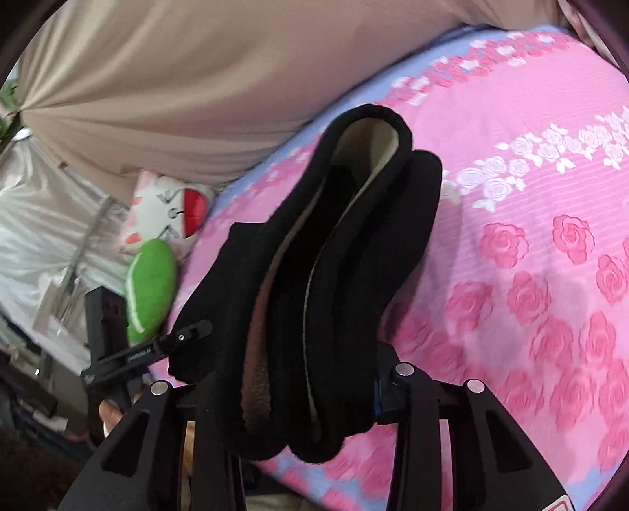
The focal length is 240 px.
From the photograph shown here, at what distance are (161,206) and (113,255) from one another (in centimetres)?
31.8

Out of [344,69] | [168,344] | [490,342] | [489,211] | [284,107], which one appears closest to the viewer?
[490,342]

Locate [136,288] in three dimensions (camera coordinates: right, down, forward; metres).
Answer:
(-0.558, 0.078, 0.607)

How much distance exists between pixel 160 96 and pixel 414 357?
0.685m

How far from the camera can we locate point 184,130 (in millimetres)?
528

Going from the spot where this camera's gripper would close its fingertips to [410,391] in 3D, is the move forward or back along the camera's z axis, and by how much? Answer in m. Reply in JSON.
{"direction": "back", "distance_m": 0.060}

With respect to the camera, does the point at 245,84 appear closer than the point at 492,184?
No

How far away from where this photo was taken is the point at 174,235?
0.786 meters

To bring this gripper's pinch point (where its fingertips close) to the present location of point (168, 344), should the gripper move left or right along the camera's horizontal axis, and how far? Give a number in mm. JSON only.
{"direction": "left", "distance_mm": 157}

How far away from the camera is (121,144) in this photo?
555mm

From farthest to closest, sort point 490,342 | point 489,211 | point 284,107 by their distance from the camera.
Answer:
point 284,107 > point 489,211 > point 490,342

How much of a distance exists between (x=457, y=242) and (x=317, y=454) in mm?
154

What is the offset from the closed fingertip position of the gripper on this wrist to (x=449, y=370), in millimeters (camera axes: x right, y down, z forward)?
(77, 26, -12)

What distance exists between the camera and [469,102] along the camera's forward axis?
0.203m

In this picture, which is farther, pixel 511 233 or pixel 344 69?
pixel 344 69

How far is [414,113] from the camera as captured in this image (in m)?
0.272

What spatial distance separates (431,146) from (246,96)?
1.360ft

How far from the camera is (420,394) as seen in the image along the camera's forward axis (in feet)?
0.217

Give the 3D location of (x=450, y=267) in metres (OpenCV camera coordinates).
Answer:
(0.091, 0.002, 0.148)

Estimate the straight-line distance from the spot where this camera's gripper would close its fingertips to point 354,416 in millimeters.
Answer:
61

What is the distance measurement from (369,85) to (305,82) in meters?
0.137

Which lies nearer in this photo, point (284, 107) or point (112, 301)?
point (112, 301)

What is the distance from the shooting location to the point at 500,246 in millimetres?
125

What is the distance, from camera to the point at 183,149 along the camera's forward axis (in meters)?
0.604

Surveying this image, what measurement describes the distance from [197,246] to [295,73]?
2.128ft

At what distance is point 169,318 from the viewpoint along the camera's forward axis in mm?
645

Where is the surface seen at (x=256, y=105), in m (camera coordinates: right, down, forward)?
(-0.134, -0.357, 0.457)
